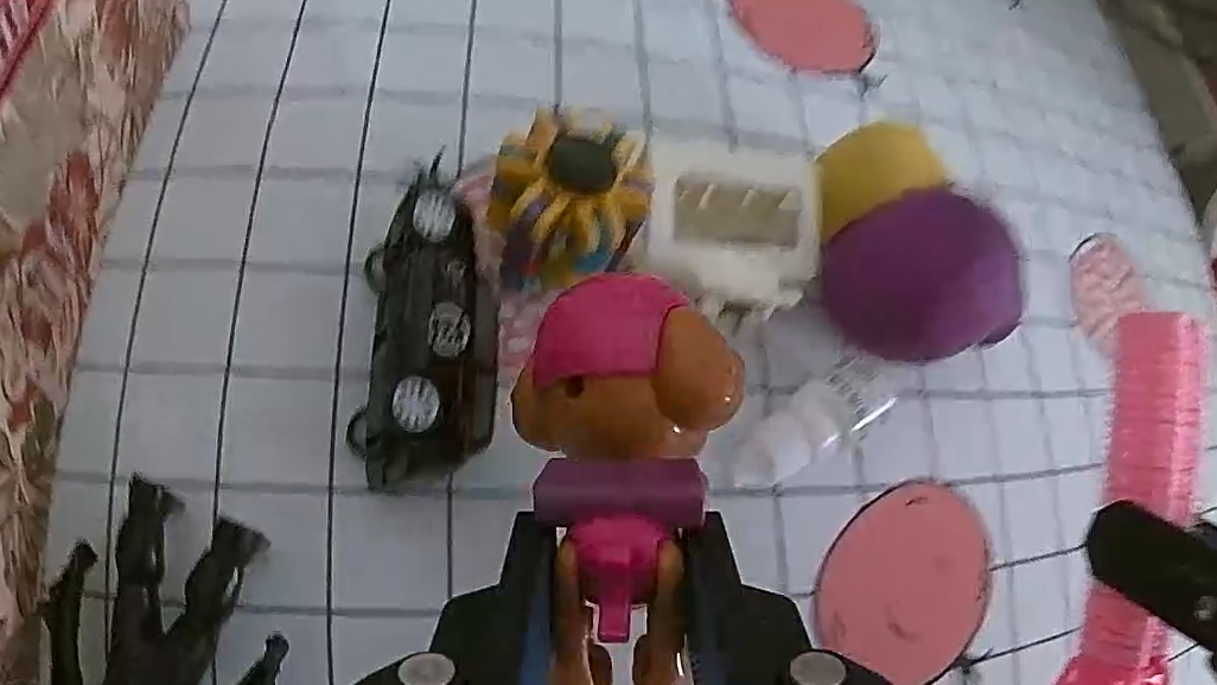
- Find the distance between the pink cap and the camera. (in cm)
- roughly 11.3 centimeters
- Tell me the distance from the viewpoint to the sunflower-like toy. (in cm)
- roughly 16.5 centimeters
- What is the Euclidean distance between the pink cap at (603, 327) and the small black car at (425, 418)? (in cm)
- roughly 5.2 centimeters
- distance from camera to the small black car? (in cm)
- roughly 14.6 centimeters
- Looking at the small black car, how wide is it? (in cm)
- roughly 2.8 centimeters
